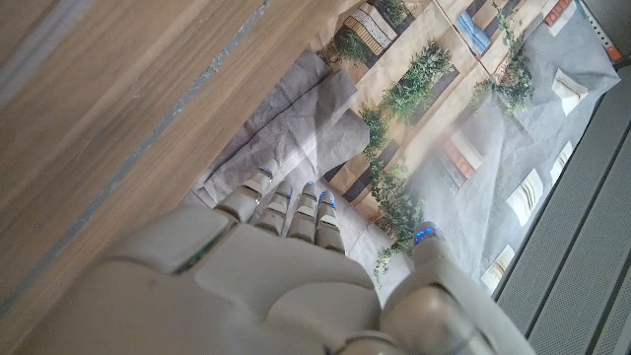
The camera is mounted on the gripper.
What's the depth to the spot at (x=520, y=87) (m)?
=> It's 0.658 m away.
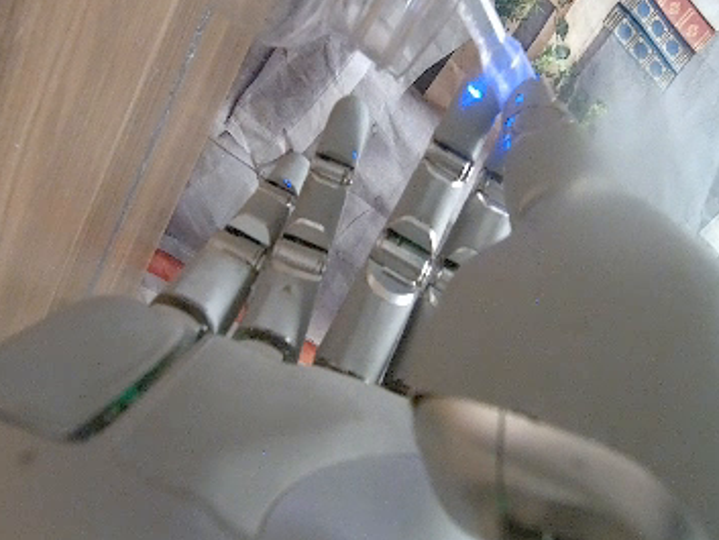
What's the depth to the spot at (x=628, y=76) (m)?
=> It's 0.655 m away.
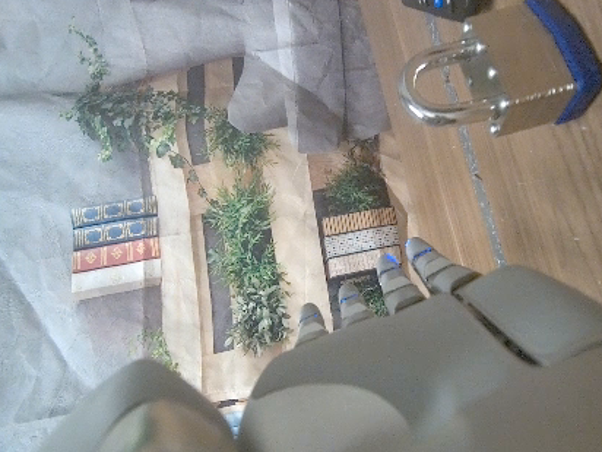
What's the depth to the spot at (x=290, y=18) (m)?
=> It's 0.603 m away.
